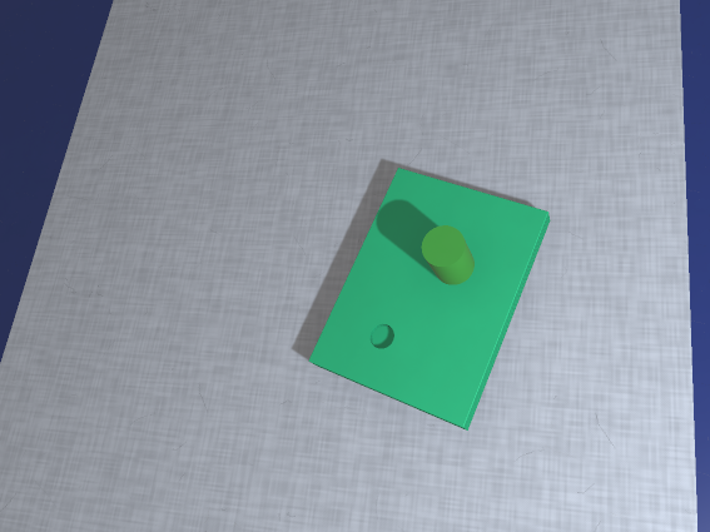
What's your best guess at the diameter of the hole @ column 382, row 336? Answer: 2 centimetres
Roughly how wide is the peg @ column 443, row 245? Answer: 4 centimetres
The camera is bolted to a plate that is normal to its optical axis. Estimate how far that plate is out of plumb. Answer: 63°
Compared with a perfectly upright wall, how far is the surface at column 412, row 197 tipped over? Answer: 90°
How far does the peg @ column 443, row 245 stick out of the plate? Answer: 5 centimetres
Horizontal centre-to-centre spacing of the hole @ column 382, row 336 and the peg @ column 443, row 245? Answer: 9 centimetres
